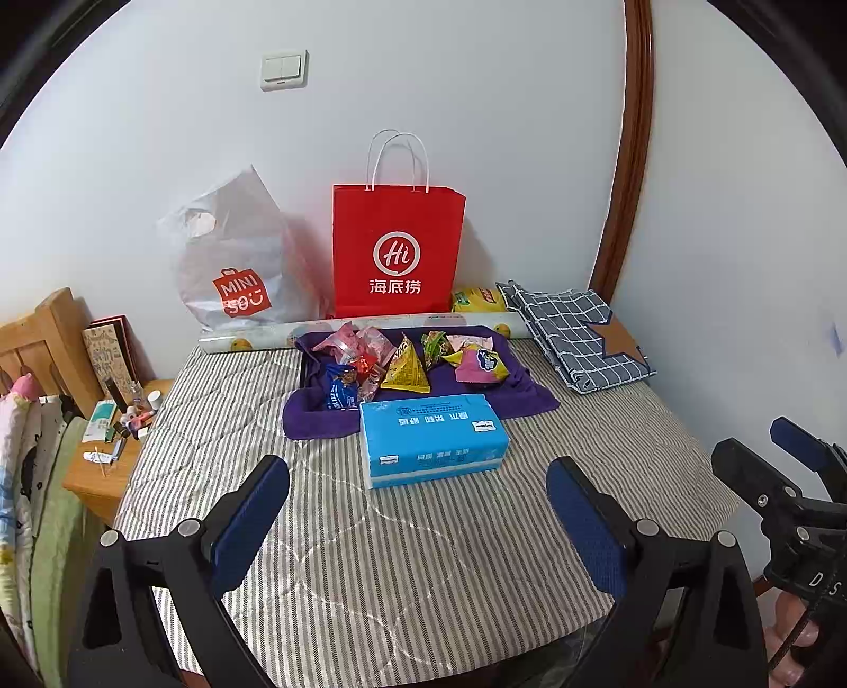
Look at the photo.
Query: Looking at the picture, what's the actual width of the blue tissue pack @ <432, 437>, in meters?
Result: 0.094 meters
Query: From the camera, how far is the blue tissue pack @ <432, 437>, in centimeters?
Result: 33.4 centimeters
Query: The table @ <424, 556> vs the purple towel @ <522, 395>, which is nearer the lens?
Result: the table
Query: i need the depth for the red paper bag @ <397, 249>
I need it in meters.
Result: 0.555 meters
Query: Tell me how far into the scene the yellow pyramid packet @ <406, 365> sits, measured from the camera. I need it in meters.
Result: 0.473 meters
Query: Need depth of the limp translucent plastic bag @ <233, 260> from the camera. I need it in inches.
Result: 17.7 inches
